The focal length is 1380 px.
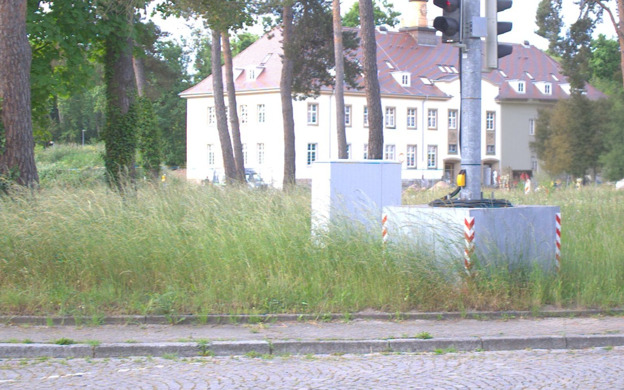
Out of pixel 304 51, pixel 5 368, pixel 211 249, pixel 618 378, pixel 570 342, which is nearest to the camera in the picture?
pixel 618 378

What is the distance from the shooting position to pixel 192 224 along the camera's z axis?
14.5 metres

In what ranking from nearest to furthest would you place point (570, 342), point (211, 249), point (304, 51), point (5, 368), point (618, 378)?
1. point (618, 378)
2. point (5, 368)
3. point (570, 342)
4. point (211, 249)
5. point (304, 51)

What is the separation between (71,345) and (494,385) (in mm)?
4103

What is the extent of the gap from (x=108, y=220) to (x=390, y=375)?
475 centimetres

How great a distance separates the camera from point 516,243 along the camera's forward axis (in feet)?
48.2

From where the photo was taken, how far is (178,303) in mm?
13631

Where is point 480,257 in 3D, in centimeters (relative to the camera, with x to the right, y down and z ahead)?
(175, 65, 1444)

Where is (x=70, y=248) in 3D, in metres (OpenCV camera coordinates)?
(-2.52, 0.55, 14.35)

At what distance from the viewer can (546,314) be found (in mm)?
14236

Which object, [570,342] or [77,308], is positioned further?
[77,308]

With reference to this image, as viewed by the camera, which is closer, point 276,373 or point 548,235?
point 276,373

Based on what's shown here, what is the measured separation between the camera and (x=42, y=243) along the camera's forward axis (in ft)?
47.2

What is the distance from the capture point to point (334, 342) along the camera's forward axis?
12.6 meters

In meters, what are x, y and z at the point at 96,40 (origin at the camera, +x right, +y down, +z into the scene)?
(-3.94, -2.79, 25.14)

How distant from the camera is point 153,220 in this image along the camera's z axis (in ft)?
47.7

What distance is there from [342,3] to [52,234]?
162 ft

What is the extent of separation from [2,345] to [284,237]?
3.65 meters

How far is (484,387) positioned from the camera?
10158 mm

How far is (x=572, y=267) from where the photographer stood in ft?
49.7

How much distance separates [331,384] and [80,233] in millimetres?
4827

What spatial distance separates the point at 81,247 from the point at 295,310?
2.32 m

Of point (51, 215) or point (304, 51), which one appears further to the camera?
point (304, 51)
